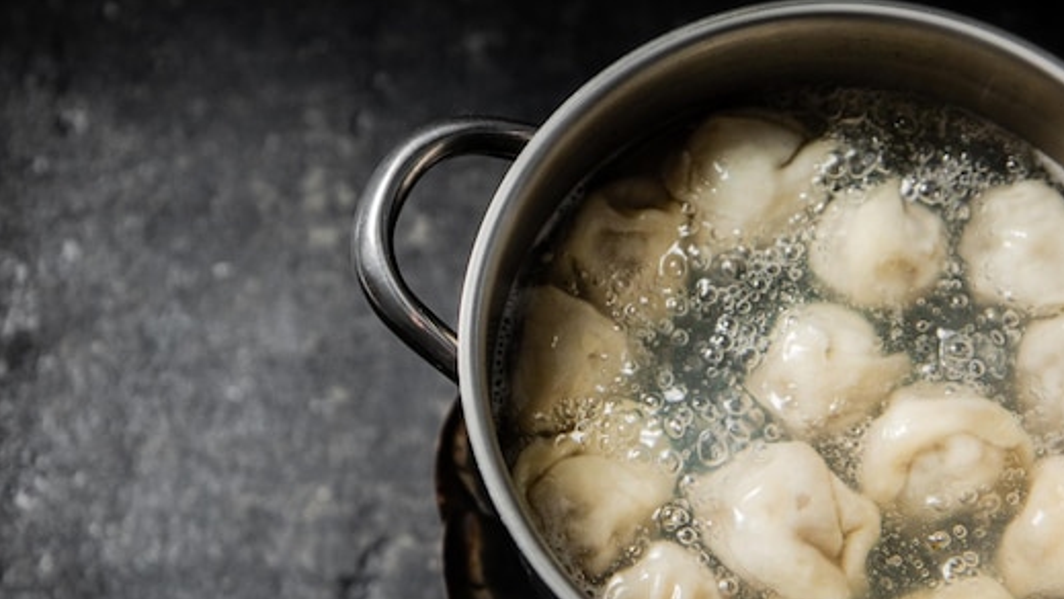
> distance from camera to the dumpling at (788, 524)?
54.1 cm.
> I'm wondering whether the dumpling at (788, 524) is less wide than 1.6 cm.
No
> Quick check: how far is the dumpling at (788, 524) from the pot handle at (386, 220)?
It comes to 13.2 cm.
